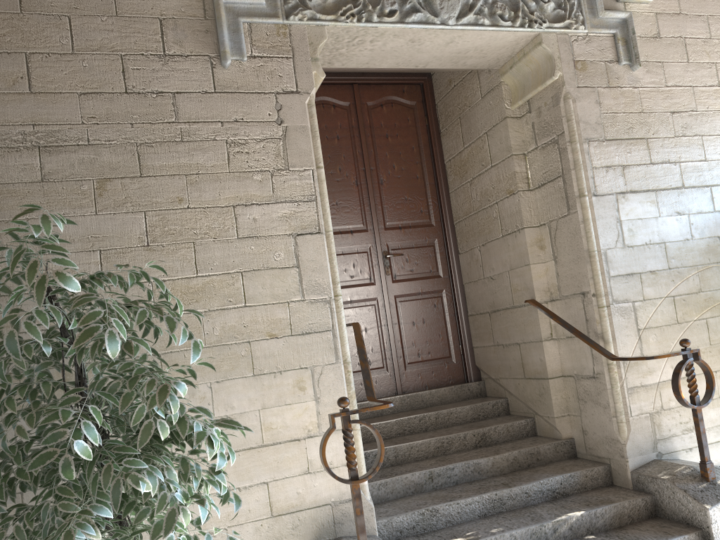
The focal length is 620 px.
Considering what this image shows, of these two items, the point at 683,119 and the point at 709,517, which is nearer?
the point at 709,517

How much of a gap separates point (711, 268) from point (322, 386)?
7.05 ft

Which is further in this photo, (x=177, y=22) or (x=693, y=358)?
(x=693, y=358)

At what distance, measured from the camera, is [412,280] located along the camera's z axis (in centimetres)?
399

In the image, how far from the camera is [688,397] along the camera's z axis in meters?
3.08

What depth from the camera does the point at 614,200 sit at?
3.07 meters

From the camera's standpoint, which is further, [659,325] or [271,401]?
[659,325]

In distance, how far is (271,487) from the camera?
241 centimetres

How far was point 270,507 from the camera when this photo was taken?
2401mm

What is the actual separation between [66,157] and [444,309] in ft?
8.08

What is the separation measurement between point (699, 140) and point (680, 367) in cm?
135

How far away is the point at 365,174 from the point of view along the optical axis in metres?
3.96

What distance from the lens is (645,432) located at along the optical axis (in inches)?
117

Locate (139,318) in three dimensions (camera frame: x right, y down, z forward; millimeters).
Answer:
(-592, 53, 1673)

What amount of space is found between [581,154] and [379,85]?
5.09ft

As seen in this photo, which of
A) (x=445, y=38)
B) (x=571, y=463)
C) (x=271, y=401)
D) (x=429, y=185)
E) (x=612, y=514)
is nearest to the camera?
(x=271, y=401)

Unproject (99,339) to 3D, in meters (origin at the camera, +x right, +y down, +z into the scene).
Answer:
(-0.72, 0.11, 1.72)

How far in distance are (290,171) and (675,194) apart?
200 cm

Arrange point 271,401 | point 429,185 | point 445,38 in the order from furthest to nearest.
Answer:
point 429,185 → point 445,38 → point 271,401

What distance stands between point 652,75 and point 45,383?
10.4 ft

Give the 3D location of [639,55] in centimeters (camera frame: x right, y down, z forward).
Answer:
(141, -123, 315)

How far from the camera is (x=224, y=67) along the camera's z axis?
8.29 ft

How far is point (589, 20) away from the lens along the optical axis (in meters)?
3.12
